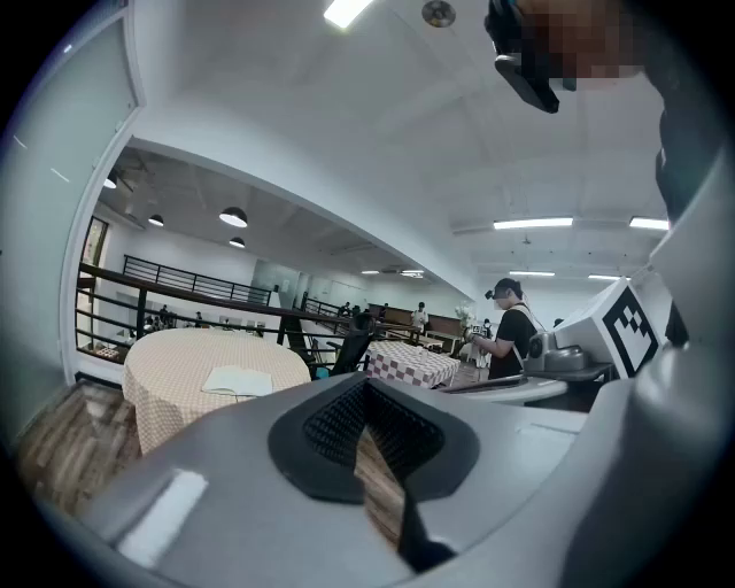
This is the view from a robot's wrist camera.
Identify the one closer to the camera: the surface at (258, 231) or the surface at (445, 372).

The surface at (445, 372).

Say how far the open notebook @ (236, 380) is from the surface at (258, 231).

About 25.2 ft.

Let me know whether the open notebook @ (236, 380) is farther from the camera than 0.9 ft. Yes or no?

Yes.

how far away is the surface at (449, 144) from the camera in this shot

About 6.8 ft.

